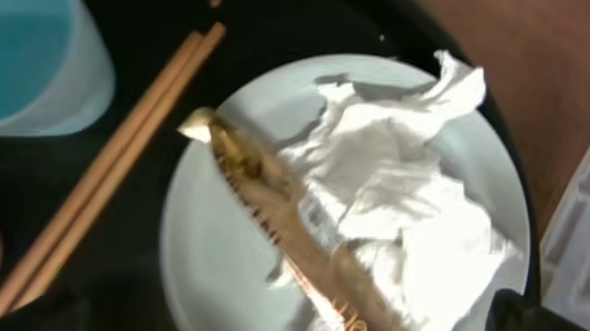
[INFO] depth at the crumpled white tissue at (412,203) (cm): 19
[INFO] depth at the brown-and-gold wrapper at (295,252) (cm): 19
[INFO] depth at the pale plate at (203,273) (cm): 22
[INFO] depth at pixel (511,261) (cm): 22
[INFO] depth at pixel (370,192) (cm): 19
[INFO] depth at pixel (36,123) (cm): 16
